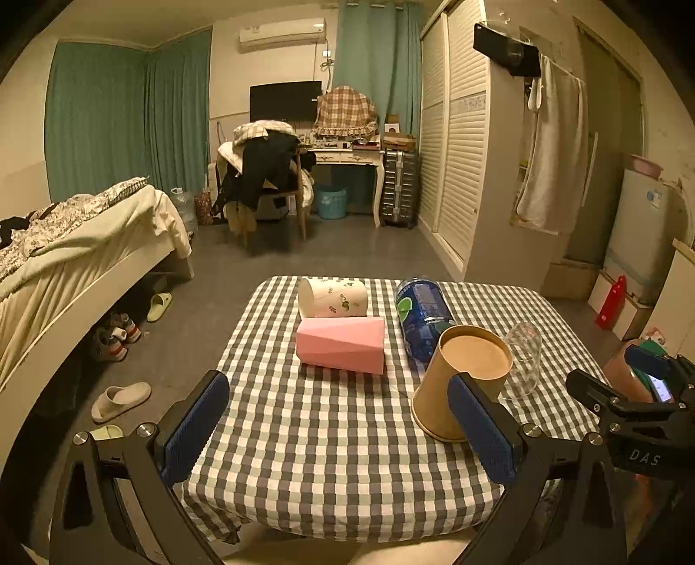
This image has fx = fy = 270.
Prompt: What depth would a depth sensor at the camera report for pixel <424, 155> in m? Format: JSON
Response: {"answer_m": 2.11}

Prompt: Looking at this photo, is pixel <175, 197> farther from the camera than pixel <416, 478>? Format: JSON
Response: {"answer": true}

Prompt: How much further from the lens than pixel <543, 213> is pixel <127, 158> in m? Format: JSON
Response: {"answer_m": 1.03}

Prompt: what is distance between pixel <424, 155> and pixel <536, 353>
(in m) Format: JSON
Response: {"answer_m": 2.39}

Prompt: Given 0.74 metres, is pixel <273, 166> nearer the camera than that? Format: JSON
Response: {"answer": false}

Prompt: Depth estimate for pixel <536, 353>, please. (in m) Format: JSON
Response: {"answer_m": 0.23}

